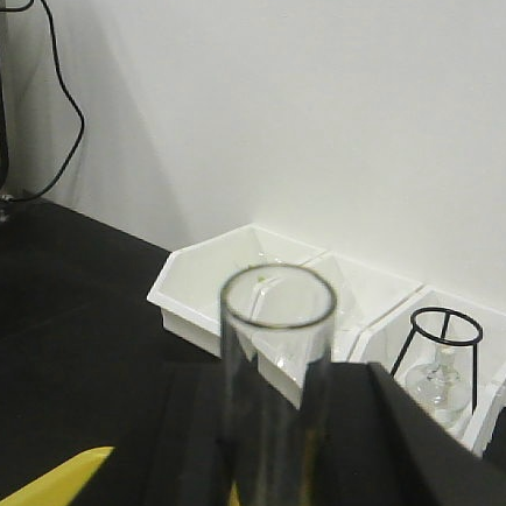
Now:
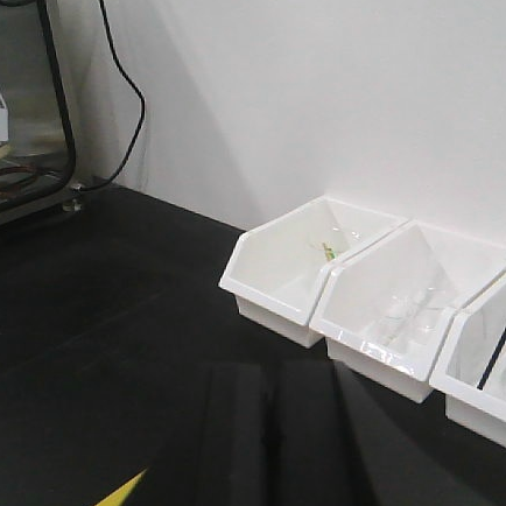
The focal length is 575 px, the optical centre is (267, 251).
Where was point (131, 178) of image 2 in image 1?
[62, 194]
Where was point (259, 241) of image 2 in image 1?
[188, 260]
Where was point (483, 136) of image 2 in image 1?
[394, 180]
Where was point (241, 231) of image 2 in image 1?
[170, 251]
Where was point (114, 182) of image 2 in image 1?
[44, 196]
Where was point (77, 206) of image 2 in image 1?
[3, 217]
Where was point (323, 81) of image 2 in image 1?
[258, 118]
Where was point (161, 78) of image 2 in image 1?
[103, 100]
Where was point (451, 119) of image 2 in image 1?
[368, 163]
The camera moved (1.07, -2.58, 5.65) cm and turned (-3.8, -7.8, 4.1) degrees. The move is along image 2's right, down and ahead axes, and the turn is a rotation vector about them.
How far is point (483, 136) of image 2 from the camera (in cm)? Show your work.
Match in image 1: (394, 180)
Lens distortion: small
Corrected for the turn = (394, 180) rotated by (3.8, 7.8, -4.1) degrees = (474, 125)
Disparity in y = 125 - 136 = -11 px
Pixels from centre = 125 - 251 = -126 px
Depth = (focal length · move down - pixels from centre · move ahead) / disparity = (575 · (-2.58) - (-126) · 5.65) / (-11) = (-1483.5 - (-711.9)) / (-11) = -771.6 / (-11) = 70.1 cm
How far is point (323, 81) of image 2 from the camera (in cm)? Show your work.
Match in image 1: (258, 118)
Lens distortion: small
Corrected for the turn = (258, 118) rotated by (3.8, 7.8, -4.1) degrees = (326, 74)
Disparity in y = 74 - 81 = -7 px, too small to triangulate
Depth ≈ 82.3 cm
